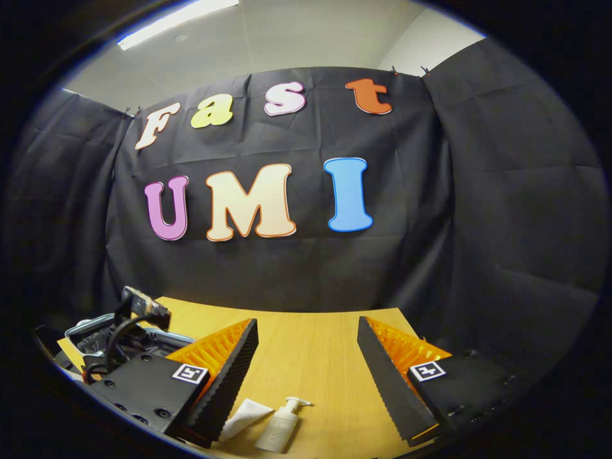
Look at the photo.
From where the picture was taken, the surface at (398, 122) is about 29.4 inches away.
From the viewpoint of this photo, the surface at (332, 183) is 31.0 inches away.
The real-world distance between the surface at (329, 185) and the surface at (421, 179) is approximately 15.5 inches.
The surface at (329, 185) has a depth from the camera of 31.0 inches.
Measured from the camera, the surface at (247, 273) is 31.8 inches away.
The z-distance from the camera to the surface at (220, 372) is 2.7 inches.
